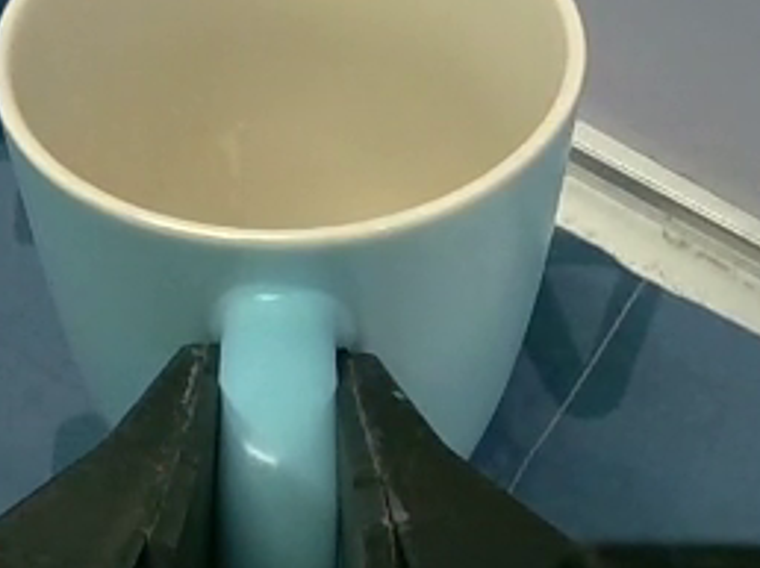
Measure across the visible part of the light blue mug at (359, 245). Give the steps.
True span ≈ 7.0 cm
Opposite edges: (67, 326), (558, 190)
Span in the image = √((558 - 67)² + (326 - 190)²) = 509 px
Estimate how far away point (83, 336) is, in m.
0.166
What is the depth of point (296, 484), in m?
0.122
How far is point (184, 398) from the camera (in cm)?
12.1
